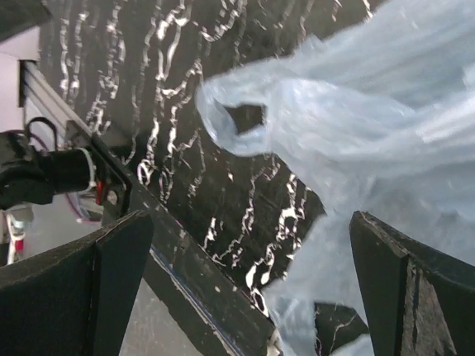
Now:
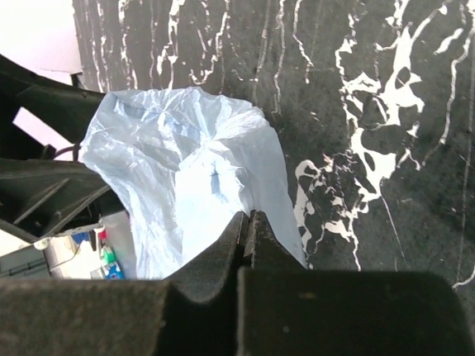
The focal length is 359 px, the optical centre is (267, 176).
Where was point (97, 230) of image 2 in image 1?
[15, 239]
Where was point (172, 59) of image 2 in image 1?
[180, 21]
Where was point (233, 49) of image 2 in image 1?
[259, 3]
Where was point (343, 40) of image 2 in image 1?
out of view
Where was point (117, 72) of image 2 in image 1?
[97, 46]
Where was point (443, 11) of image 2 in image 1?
out of view
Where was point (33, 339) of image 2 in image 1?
on the gripper
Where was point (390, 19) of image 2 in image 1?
out of view
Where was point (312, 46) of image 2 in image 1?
out of view
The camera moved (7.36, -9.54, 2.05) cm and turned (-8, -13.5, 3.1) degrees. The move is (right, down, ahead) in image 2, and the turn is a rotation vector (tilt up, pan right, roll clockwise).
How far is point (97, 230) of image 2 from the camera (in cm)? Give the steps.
Same point in image 1: (15, 239)
Lens distortion: small
Without the rotation = (15, 239) rotated by (8, 13.5, -3.1) degrees = (130, 193)
Shift in y = 193 − 230 = -37 px
Pixels from centre = 193 − 176 = 17 px
Depth = (focal length × move down − pixels from centre × move ahead) / shift = (359 × (-9.54) − 17 × 2.05) / (-37) = (-3424.86 − 34.85) / (-37) = -3459.71 / (-37) = 93.5 cm
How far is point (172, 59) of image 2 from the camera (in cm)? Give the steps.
Same point in image 1: (180, 21)
Lens distortion: small
Without the rotation = (180, 21) rotated by (8, 13.5, -3.1) degrees = (253, -34)
Shift in y = -34 − 59 = -93 px
Pixels from centre = -34 − 176 = -210 px
Depth = (focal length × move down − pixels from centre × move ahead) / shift = (359 × (-9.54) − (-210) × 2.05) / (-93) = (-3424.86 − (-430.5)) / (-93) = -2994.36 / (-93) = 32.2 cm
